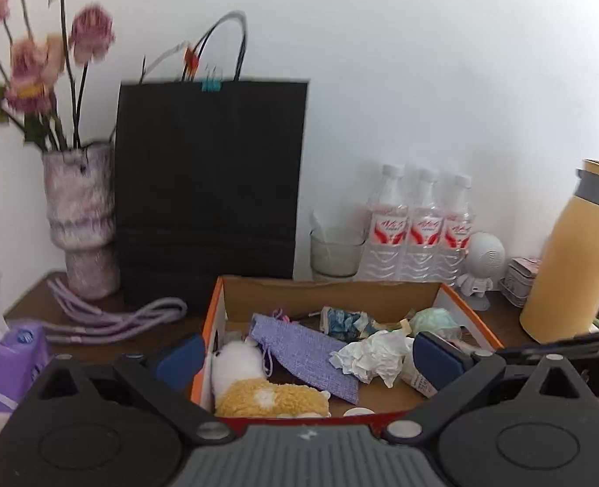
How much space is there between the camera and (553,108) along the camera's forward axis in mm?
465

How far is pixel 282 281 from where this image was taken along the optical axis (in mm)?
431

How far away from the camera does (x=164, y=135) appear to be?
37.3cm

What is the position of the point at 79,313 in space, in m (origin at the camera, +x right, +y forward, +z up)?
(-0.327, 0.399, -0.100)

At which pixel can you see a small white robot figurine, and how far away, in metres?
(482, 265), 0.503 metres

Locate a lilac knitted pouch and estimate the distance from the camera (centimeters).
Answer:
(300, 353), 34.6 centimeters

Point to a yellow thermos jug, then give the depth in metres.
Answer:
(579,254), 0.362 metres

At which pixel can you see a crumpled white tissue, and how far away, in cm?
[373, 355], 34.2 cm

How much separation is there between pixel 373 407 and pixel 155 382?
12.03 inches

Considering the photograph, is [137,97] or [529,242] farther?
[529,242]

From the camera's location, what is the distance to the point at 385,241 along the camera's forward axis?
48.9 centimetres

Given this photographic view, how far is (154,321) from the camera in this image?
402 mm

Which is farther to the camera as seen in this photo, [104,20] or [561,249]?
[561,249]

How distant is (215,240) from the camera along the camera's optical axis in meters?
0.420

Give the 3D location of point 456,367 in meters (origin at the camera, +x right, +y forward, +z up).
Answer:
(0.053, 0.095, -0.042)

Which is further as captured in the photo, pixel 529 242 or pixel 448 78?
pixel 529 242

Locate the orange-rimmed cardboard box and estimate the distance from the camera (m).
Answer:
(333, 287), 0.441 m

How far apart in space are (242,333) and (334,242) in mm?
205

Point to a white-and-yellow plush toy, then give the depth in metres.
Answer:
(259, 384), 0.270 metres

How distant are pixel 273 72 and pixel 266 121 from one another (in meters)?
0.135

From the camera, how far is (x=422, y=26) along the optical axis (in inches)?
16.45

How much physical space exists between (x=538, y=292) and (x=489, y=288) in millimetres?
111

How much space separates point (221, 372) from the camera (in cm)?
28.1
